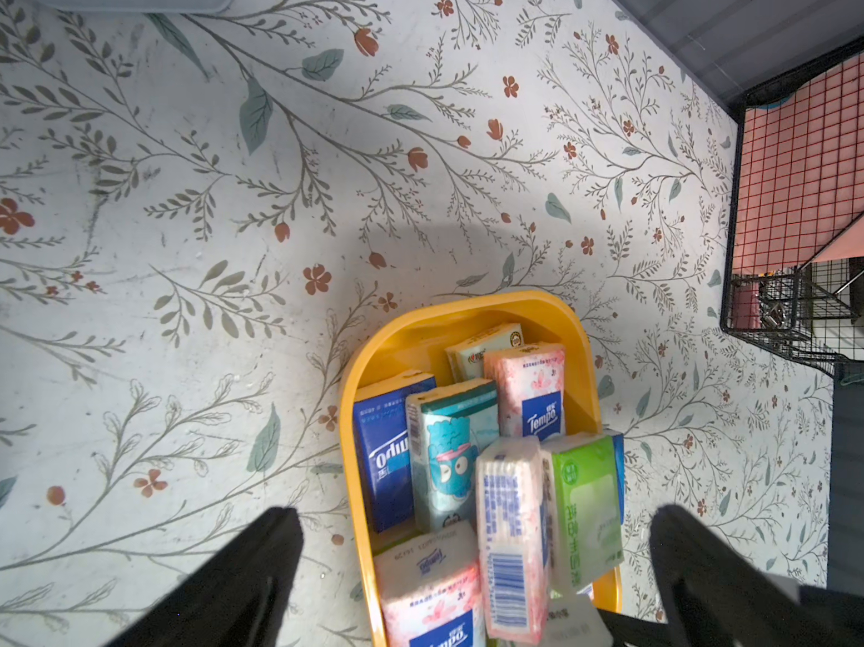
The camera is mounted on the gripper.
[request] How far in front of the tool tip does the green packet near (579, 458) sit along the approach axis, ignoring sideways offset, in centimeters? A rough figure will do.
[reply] approximately 9 cm
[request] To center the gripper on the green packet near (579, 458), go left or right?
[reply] right
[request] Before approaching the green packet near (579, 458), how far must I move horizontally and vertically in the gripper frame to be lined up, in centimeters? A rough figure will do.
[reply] right: 6 cm; down: 7 cm
